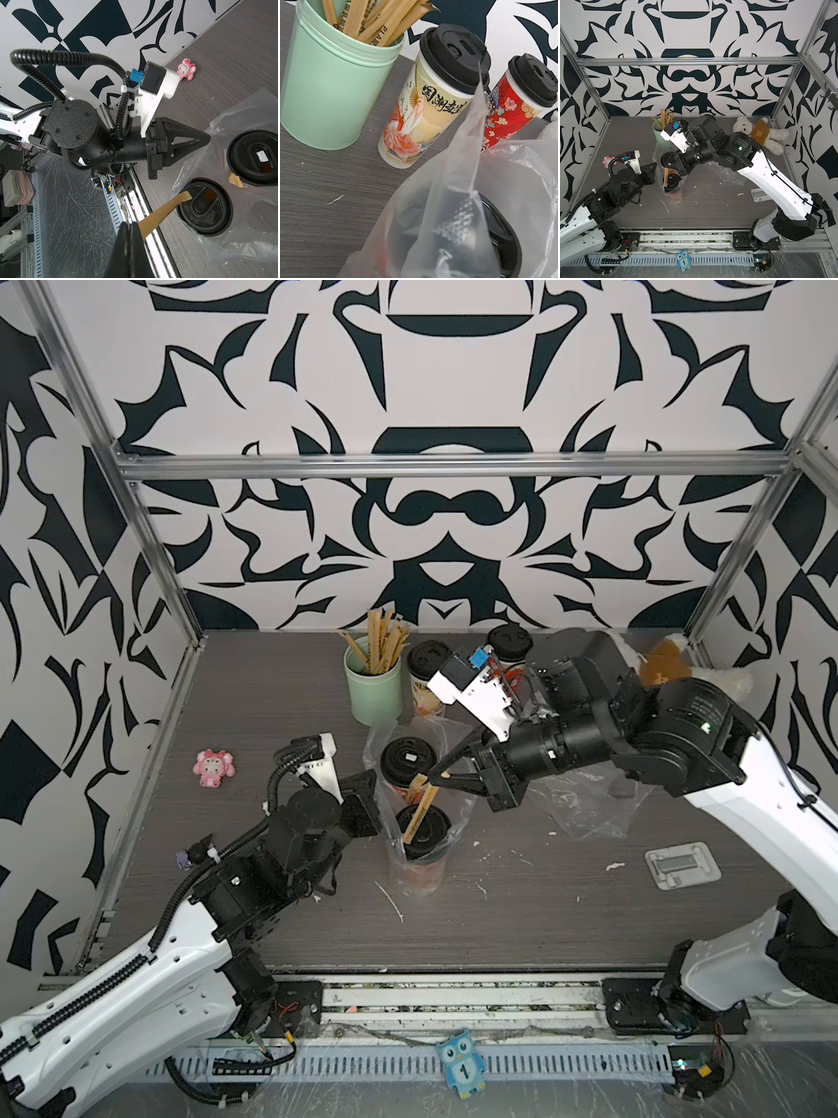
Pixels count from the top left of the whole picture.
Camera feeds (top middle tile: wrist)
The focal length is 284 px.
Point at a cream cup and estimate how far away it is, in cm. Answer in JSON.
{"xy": [431, 104], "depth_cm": 31.1}
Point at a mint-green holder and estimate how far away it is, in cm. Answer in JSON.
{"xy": [332, 85], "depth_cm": 28.5}
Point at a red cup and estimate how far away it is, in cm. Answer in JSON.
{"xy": [511, 104], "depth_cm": 40.3}
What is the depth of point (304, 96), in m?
0.295
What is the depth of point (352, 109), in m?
0.320
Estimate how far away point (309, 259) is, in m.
0.285
